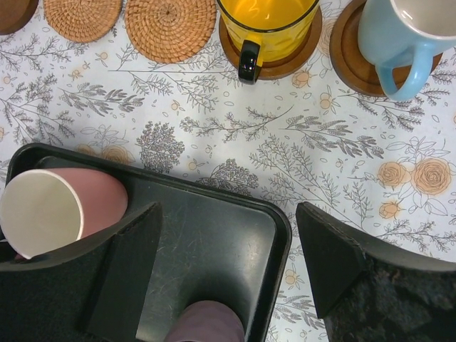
**Question:** If this photo were rotated 90 degrees clockwise, would the dark brown coaster at 357,73 end up nearer the top or bottom?
**Answer:** bottom

**Question:** Would a sideways shift to the camera's right take the gripper toward or away from the light blue cup?
**Answer:** toward

**Question:** Hooking the light blue cup and towing it rightward across the picture would take it which way, away from the centre or toward the centre?
**Answer:** away from the centre

